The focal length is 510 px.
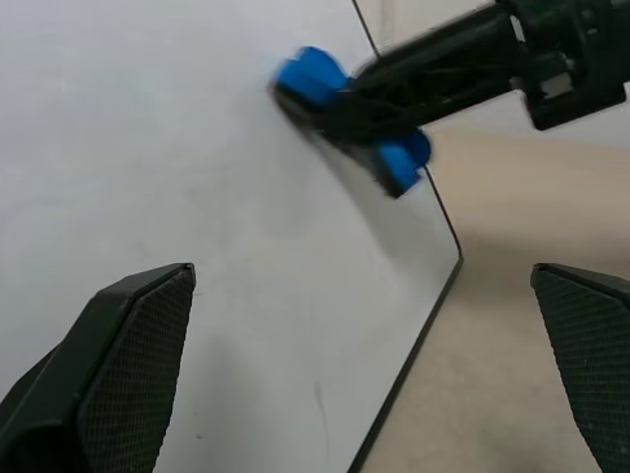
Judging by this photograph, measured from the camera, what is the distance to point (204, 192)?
15.8 centimetres

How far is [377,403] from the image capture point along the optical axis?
0.659 ft

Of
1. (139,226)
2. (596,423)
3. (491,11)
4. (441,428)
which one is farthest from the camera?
(441,428)

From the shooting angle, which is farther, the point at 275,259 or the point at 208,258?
the point at 275,259

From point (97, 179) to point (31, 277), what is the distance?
0.104ft

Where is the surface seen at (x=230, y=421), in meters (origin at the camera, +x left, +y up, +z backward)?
(0.023, -0.050, -0.138)

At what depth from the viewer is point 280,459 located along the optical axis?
0.151 meters

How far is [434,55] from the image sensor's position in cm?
16.7

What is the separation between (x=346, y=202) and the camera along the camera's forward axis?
0.227 meters

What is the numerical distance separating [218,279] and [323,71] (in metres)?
0.092

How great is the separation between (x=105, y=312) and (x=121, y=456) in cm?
2.0

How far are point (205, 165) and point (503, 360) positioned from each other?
5.80 inches

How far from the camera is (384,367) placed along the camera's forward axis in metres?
0.213

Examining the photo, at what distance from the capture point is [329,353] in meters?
0.186

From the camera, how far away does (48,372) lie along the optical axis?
0.206ft

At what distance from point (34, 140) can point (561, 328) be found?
121 millimetres

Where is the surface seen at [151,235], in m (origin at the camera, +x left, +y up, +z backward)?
(0.044, 0.000, -0.137)

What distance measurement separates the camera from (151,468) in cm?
8.1

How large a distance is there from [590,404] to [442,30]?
13.1 cm

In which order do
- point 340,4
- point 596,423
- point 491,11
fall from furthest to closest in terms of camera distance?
1. point 340,4
2. point 491,11
3. point 596,423

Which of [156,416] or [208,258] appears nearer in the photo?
[156,416]

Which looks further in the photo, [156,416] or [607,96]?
[607,96]

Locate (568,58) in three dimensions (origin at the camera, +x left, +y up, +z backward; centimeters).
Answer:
(-7.8, 5.5, -15.8)
